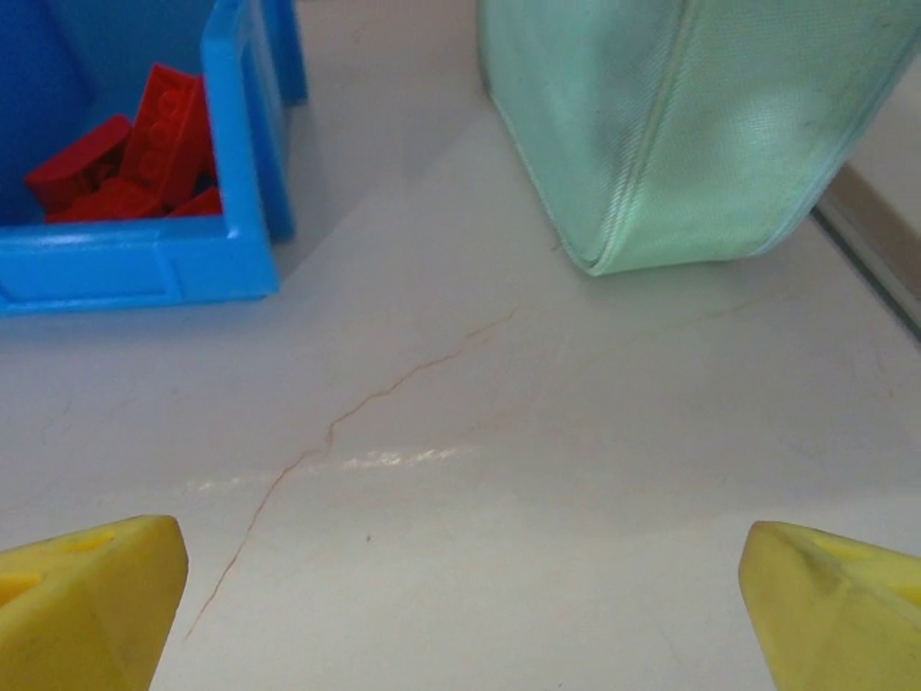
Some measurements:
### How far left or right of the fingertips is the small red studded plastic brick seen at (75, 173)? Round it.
Something like 19 centimetres left.

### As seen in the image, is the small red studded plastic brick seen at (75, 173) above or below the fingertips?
In the image, the small red studded plastic brick seen at (75, 173) is above the fingertips.

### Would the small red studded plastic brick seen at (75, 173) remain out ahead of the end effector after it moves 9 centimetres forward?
Yes

